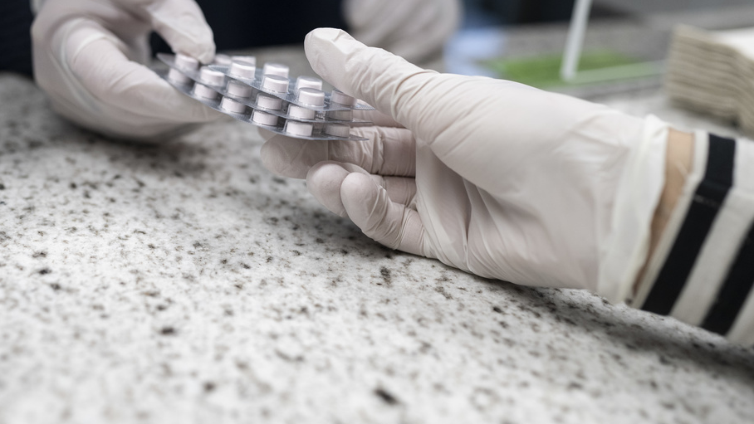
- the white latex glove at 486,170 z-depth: 36 cm
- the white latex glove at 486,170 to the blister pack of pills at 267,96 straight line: 10 cm
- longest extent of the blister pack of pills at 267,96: 10 cm
